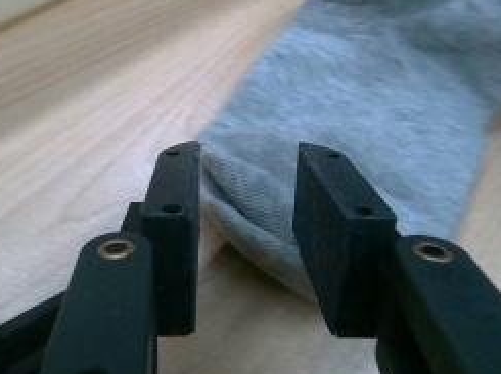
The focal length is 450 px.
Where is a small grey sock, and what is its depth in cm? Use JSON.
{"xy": [410, 50], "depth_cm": 15.7}
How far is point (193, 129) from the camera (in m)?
0.14
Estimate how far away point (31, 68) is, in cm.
15.3
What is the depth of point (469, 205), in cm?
13.3
